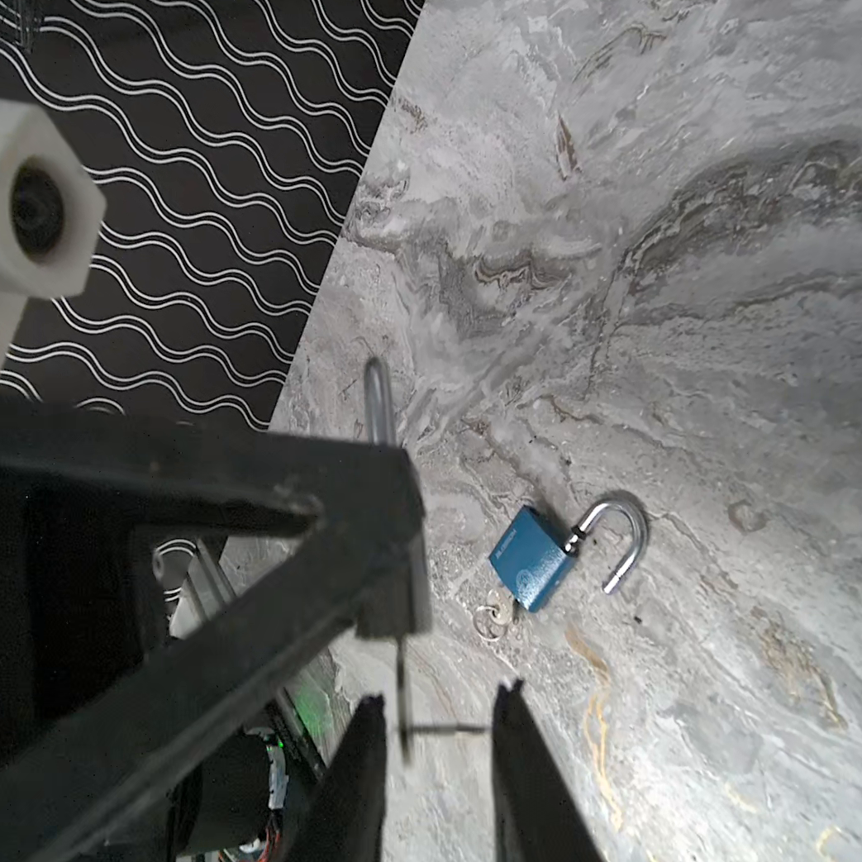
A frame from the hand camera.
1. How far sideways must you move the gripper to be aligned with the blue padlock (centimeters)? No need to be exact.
About 5 cm to the right.
